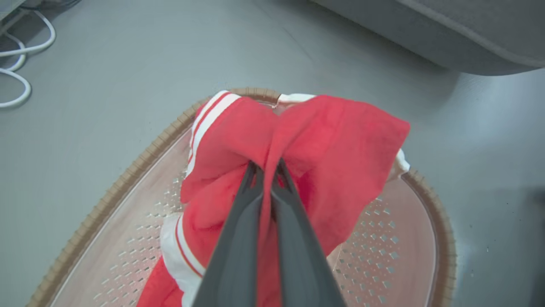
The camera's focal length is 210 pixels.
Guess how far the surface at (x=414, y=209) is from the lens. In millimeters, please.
155 mm.
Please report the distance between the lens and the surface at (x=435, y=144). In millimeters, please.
It's about 334 mm away.
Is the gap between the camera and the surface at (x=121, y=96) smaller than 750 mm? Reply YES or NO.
YES.
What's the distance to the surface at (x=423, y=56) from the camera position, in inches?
Its depth is about 12.2 in.
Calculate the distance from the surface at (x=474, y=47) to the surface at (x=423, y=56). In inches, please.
~2.7 in
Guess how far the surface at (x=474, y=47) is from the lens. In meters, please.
About 0.247 m.
